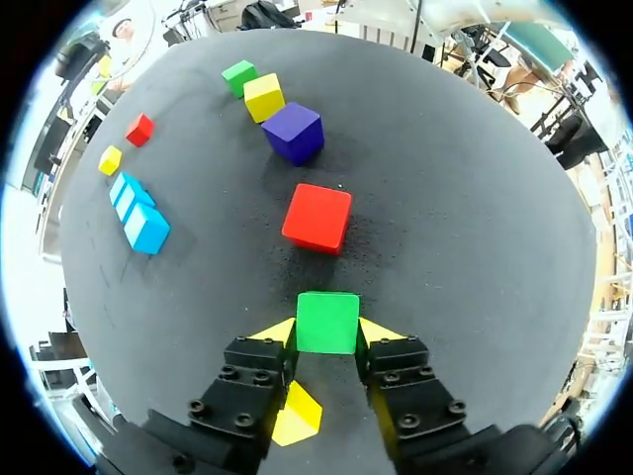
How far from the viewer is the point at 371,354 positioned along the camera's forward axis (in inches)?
2.69

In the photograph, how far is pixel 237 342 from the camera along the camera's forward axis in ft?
0.246

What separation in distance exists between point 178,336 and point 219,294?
2.43 inches

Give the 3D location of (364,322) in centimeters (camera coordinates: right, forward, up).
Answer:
(1.9, 9.9, -4.1)

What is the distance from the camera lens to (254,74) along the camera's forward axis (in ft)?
0.499

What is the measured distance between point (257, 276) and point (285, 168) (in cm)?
8.0

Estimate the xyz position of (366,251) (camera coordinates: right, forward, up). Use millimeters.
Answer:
(25, 130, -6)

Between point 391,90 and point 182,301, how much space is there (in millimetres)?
265

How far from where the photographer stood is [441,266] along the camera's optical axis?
4.85 inches

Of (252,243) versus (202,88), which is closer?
(252,243)

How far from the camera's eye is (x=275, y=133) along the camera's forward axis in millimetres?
118

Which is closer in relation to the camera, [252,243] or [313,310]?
[313,310]

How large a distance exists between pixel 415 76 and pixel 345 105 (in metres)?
0.104

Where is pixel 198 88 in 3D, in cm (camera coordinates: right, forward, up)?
(-17.7, 18.8, 21.2)

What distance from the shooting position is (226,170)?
15.1 centimetres

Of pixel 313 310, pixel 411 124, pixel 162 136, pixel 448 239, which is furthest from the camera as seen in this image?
pixel 162 136

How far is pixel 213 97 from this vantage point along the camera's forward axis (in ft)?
0.580

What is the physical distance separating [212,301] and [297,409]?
3.70 inches

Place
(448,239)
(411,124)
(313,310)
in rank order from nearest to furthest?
(313,310) → (448,239) → (411,124)

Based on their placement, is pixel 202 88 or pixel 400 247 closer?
pixel 400 247

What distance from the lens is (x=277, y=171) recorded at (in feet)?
0.479

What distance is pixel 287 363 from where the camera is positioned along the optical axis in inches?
3.08

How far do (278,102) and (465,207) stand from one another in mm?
170
